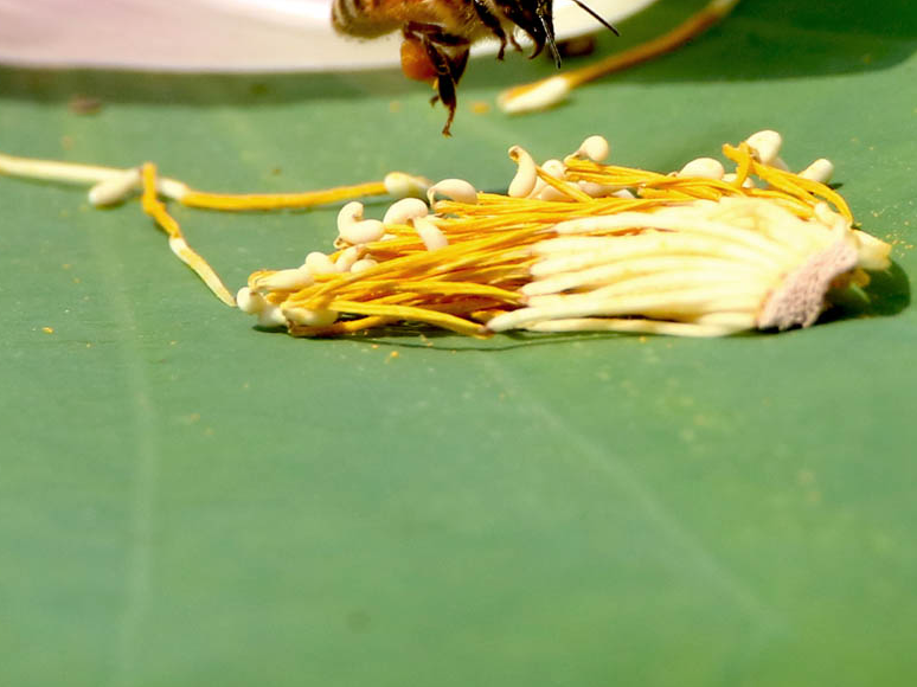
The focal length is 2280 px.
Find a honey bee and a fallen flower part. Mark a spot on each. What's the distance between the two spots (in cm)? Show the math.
Honey bee: pixel (453, 6), depth ≈ 12.0 cm
Fallen flower part: pixel (546, 246), depth ≈ 10.6 cm
Difference in the image plane ≈ 1.3 cm
Depth difference = 12.0 - 10.6 = 1.4 cm
Straight-line distance = sqrt(difference in the image plane^2 + depth difference^2) = sqrt(1.3^2 + 1.4^2) = 1.9 cm
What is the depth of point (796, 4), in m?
0.131
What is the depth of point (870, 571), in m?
0.086
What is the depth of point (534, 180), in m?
0.112
